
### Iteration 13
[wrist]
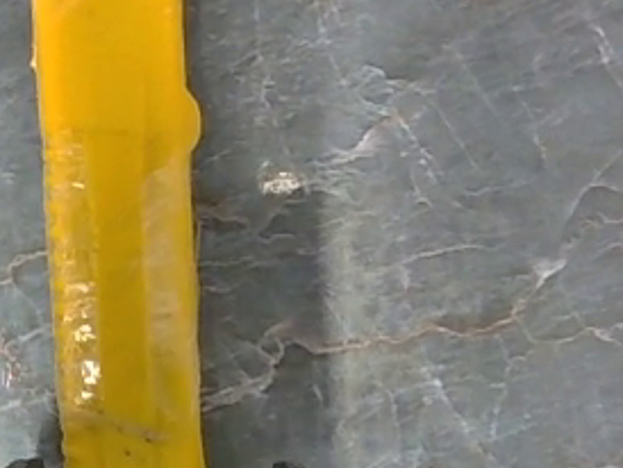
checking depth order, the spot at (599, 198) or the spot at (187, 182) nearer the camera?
Should be the spot at (187, 182).

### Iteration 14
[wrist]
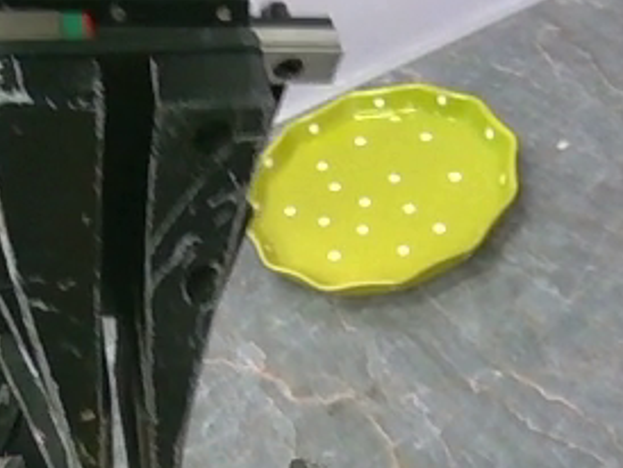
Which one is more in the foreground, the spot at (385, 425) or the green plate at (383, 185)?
The spot at (385, 425) is in front.
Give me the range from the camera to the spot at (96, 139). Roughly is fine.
15 centimetres, roughly.

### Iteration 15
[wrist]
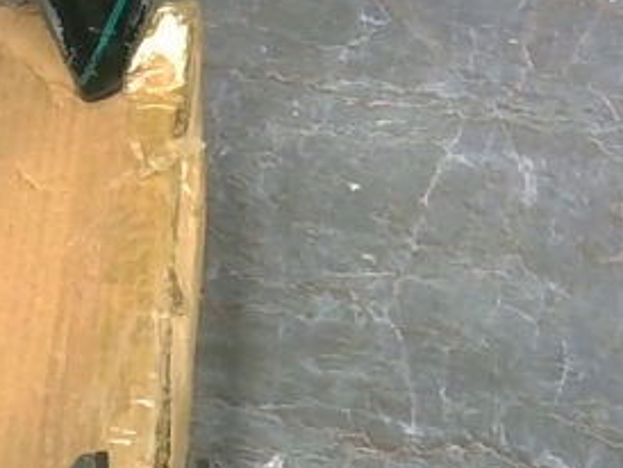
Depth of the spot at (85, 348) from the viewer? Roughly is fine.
Looks like 21 centimetres.
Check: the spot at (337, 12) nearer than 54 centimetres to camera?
yep

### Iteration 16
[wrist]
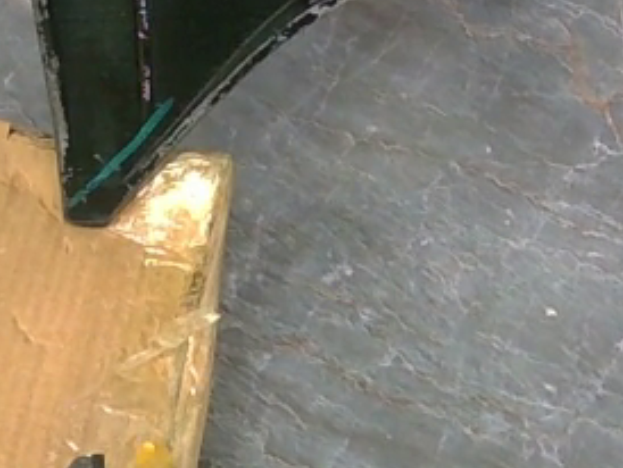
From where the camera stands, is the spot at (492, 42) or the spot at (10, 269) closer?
That's the spot at (10, 269).
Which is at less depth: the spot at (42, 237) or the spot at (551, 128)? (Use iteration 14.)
The spot at (42, 237) is nearer the lens.
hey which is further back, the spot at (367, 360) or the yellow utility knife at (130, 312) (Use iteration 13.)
The spot at (367, 360) is farther.
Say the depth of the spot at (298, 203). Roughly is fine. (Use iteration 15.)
I'd say 30 centimetres.
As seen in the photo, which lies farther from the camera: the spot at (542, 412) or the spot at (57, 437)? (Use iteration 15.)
the spot at (542, 412)
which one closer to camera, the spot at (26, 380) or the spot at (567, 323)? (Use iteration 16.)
The nearer one is the spot at (26, 380).
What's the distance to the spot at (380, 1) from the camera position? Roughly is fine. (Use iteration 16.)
35 centimetres, roughly.
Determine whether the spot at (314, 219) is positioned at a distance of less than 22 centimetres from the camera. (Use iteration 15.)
nope
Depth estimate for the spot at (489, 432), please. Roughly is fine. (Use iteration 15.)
Roughly 26 centimetres.
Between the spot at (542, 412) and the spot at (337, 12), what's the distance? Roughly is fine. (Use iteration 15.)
Around 16 centimetres, point to point.
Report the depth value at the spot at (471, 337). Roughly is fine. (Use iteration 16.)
Estimated at 28 centimetres.
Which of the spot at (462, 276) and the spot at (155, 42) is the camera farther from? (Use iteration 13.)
The spot at (462, 276) is deeper.
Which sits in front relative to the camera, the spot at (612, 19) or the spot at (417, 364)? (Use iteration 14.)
The spot at (417, 364) is in front.
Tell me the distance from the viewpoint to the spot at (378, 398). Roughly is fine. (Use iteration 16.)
27 centimetres or so.
